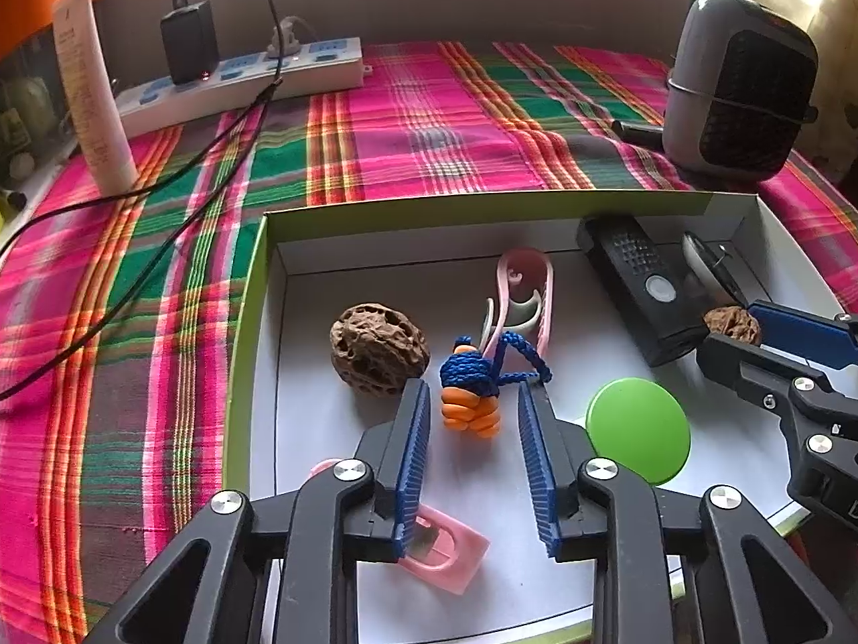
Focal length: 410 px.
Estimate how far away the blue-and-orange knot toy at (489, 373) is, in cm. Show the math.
True span ~ 3.5 cm
Opposite edges: (444, 420), (524, 338)
Span in pixels = sqrt((524 - 444)**2 + (420 - 338)**2) = 115 px
Depth = focal length * true span / span in pixels = 410 * 3.5 / 115 = 12.5 cm
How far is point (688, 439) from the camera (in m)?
0.099
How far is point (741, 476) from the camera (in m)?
0.121
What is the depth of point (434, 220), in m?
0.158
